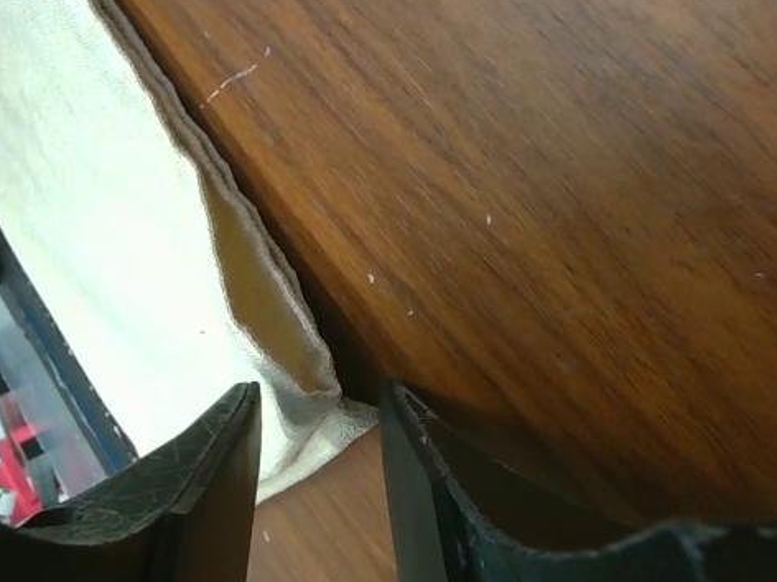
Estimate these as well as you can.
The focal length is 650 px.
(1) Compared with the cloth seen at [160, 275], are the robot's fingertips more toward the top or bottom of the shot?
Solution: The robot's fingertips are closer to the bottom edge than the cloth seen at [160, 275].
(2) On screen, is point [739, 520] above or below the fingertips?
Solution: In the image, point [739, 520] is below the fingertips.
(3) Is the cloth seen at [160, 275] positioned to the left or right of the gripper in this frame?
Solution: I'd say left.
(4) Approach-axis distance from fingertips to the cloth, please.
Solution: Something like 0.077 meters.
